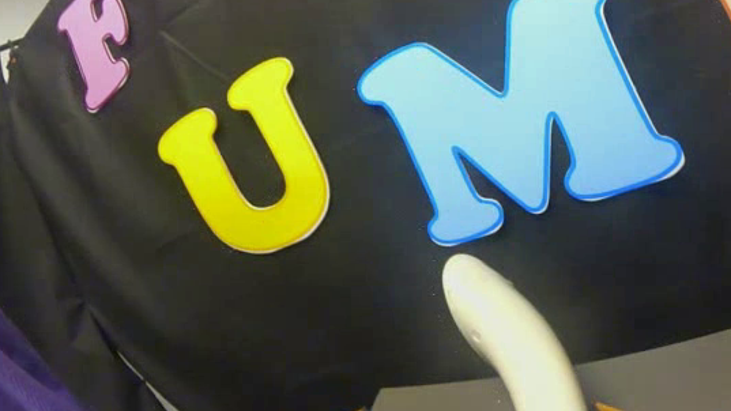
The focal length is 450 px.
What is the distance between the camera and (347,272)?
0.668 m

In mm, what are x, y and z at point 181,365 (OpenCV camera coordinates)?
(-419, 379, 858)

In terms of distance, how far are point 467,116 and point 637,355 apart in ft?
1.259

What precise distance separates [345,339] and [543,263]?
0.358 m

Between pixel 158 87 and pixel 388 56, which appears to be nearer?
pixel 388 56

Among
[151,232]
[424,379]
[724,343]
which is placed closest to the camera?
[724,343]

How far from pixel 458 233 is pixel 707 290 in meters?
0.365

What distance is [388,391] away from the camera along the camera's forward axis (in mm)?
359

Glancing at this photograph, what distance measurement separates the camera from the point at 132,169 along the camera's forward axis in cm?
77.6

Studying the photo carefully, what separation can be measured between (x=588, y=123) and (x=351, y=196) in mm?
336

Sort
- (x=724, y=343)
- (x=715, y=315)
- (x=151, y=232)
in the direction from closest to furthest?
(x=724, y=343)
(x=715, y=315)
(x=151, y=232)

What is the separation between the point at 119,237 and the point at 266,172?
1.360 feet

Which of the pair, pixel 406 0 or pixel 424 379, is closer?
pixel 406 0

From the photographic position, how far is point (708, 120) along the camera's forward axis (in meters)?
0.414

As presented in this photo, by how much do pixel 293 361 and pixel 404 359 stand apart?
0.219 meters

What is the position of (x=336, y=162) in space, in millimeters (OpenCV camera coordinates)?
(-42, -68, 624)

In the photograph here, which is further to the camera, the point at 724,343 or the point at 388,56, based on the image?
the point at 388,56

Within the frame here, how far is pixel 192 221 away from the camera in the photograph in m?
0.753

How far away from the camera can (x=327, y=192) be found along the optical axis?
643mm

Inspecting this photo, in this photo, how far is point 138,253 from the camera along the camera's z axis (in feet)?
2.685

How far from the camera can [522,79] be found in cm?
49.6

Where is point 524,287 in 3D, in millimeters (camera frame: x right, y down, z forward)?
(213, 129, 568)

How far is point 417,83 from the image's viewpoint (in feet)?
1.801
